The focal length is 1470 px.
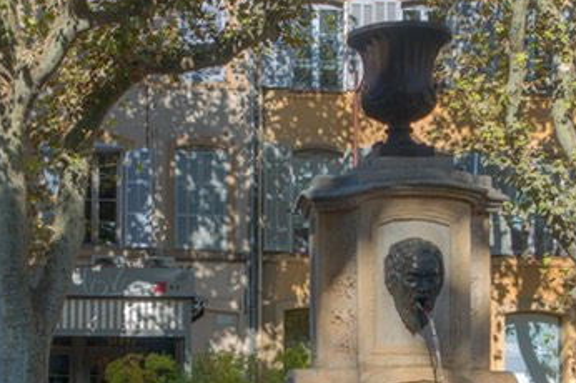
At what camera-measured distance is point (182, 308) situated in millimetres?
27192

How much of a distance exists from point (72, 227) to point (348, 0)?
10576mm

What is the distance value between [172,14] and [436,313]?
19903mm

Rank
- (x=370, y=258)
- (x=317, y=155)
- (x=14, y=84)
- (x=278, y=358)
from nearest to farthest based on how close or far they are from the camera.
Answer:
(x=370, y=258), (x=14, y=84), (x=278, y=358), (x=317, y=155)

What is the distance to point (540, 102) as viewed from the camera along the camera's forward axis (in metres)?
30.5

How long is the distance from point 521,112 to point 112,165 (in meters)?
8.10

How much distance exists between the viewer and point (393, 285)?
7.08 meters

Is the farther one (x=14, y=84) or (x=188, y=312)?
(x=188, y=312)

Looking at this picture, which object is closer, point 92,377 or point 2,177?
point 2,177

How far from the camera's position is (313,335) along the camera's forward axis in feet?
24.0

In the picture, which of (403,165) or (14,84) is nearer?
(403,165)

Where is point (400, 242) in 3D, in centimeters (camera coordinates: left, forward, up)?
(-54, 711, -25)

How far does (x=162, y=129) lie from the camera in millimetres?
29325

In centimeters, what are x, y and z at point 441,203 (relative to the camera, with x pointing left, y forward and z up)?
(-75, 717, -6)

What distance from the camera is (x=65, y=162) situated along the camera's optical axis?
2145cm

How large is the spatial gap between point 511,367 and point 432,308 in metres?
24.2

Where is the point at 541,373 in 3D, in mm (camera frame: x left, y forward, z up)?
(-5352, 30871, -3840)

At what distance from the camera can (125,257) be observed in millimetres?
28751

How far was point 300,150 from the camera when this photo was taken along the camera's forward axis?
30042 millimetres

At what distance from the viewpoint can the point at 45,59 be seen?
20656 millimetres

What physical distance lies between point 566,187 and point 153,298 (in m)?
7.76

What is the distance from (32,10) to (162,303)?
19.3ft

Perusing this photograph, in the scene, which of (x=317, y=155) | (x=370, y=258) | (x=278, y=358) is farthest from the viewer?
(x=317, y=155)
